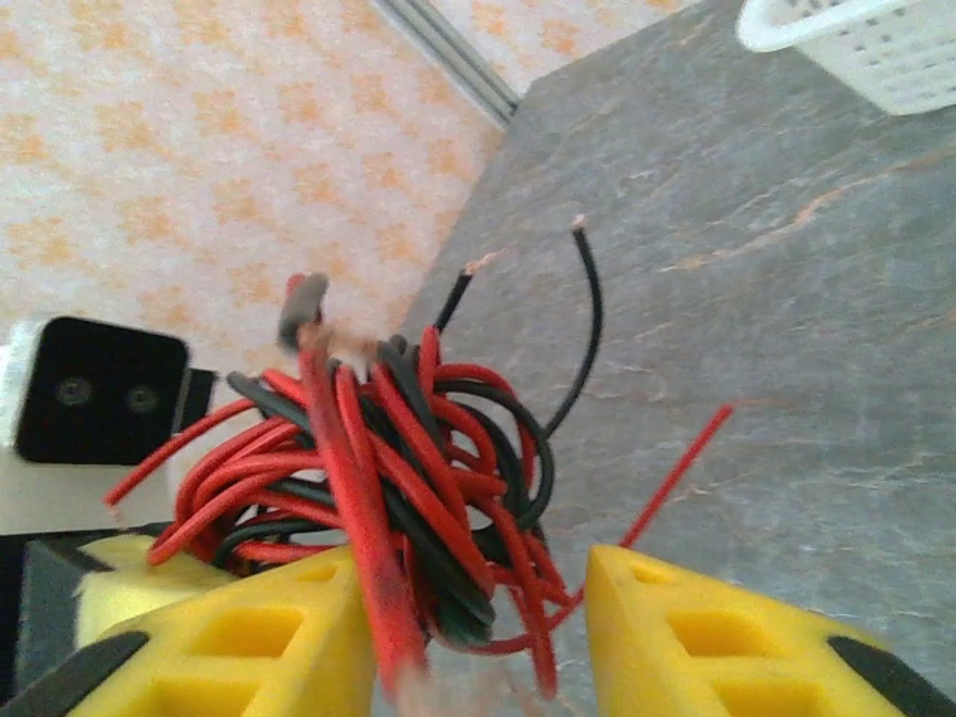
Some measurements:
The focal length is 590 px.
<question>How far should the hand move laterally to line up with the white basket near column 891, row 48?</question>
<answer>About 0.192 meters right.</answer>
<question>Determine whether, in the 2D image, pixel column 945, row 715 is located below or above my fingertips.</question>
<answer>In the 2D image, pixel column 945, row 715 is below the fingertips.</answer>
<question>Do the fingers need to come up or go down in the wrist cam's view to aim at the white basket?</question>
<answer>Go up to aim at the white basket.</answer>
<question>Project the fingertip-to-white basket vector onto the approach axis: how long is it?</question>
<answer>Looks like 0.242 meters.</answer>
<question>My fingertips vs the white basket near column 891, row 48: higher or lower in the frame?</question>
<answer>The fingertips are lower in the frame.</answer>
